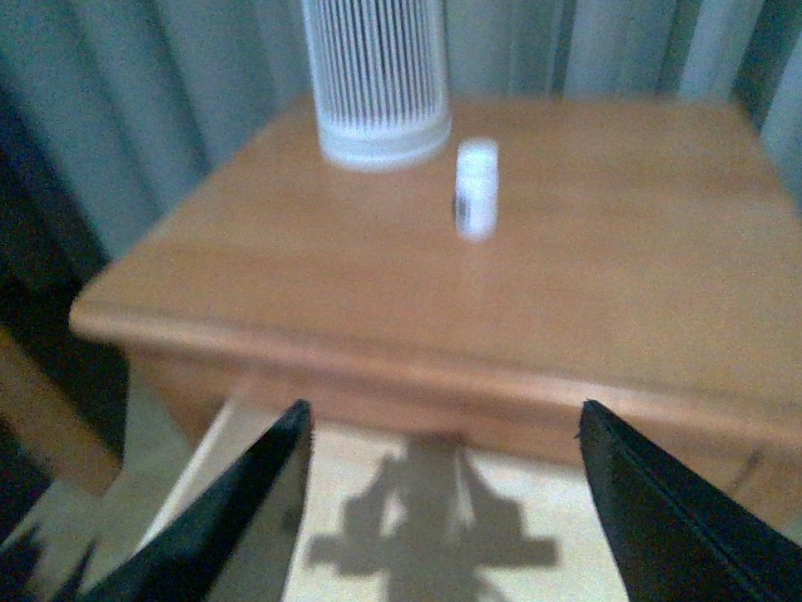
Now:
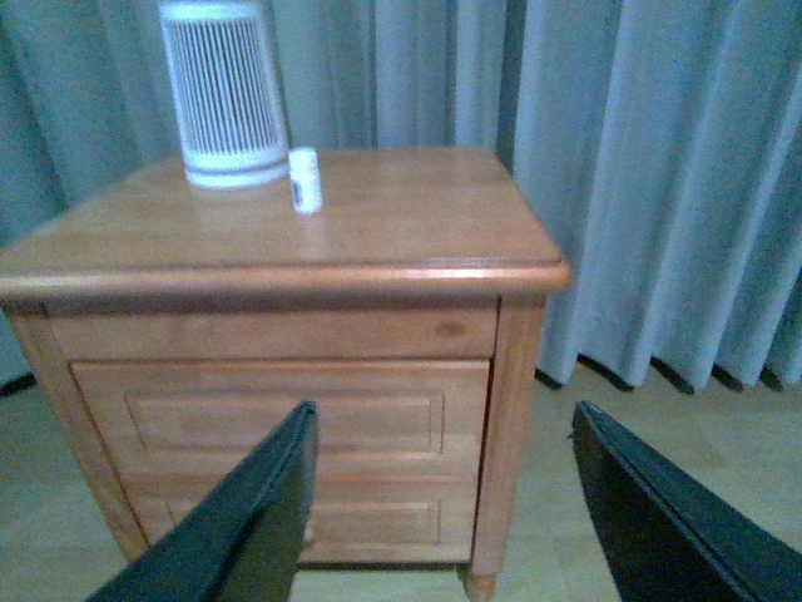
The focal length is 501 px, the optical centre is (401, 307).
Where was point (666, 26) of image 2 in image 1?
out of view
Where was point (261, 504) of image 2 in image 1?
on the gripper
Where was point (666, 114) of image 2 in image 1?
out of view
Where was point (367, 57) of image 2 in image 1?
out of view
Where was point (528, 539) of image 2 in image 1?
hidden
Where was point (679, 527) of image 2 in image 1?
on the gripper
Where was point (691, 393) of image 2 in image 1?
out of view
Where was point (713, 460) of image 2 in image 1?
out of view
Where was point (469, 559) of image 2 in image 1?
hidden
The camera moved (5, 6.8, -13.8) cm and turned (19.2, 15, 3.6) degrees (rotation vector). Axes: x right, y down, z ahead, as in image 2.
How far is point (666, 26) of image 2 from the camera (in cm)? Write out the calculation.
Match in image 1: out of view, so can't triangulate
Depth ≈ 70.9 cm
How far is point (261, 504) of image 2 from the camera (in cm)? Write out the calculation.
Match in image 1: it moves with the camera, so can't triangulate
Depth ≈ 7.2 cm
